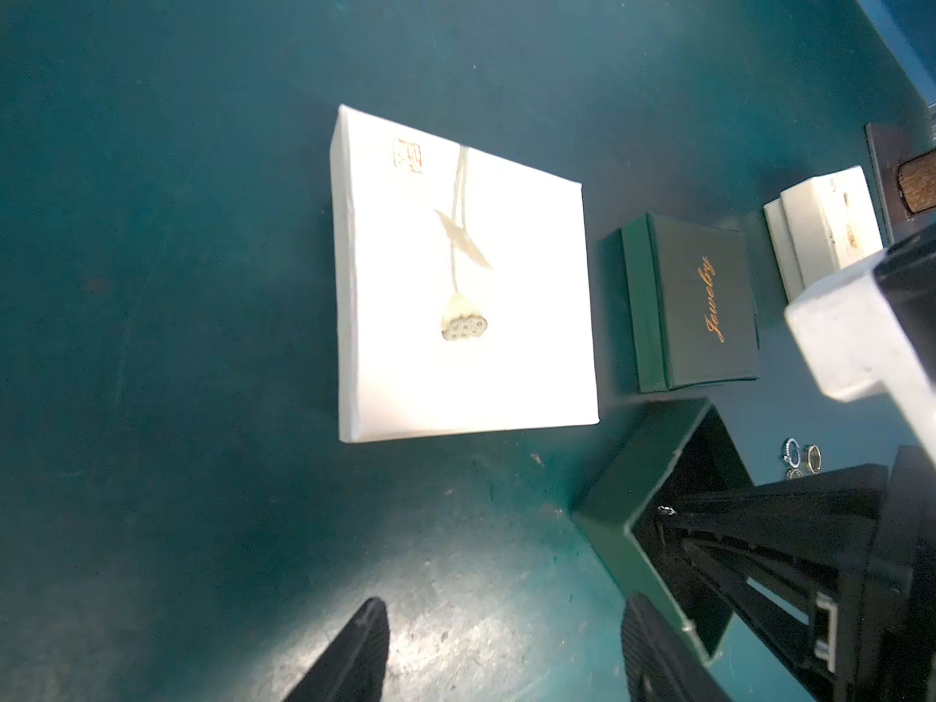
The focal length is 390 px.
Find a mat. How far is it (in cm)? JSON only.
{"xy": [133, 304], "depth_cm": 11.0}
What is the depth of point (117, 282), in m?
0.109
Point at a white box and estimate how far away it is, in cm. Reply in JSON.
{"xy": [468, 274], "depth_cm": 12.2}
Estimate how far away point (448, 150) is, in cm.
12.2
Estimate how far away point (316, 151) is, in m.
0.137
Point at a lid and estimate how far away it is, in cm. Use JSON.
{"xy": [704, 304], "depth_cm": 20.1}
